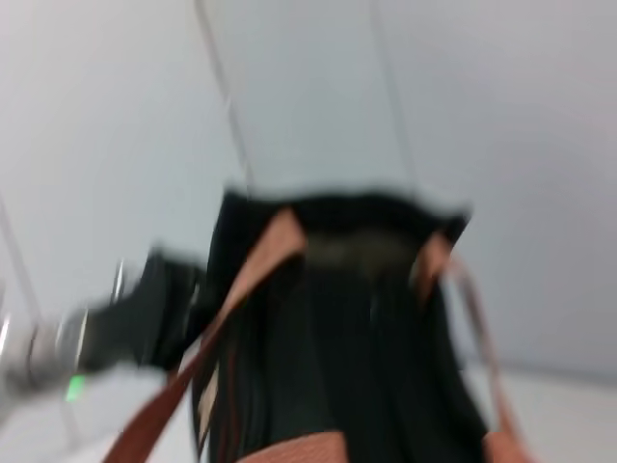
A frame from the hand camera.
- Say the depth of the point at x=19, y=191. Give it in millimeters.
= 871
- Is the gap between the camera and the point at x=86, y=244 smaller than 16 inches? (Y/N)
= N
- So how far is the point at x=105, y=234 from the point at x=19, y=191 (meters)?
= 0.138
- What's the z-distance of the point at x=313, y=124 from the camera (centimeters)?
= 90.5
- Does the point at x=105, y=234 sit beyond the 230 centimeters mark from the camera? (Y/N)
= N
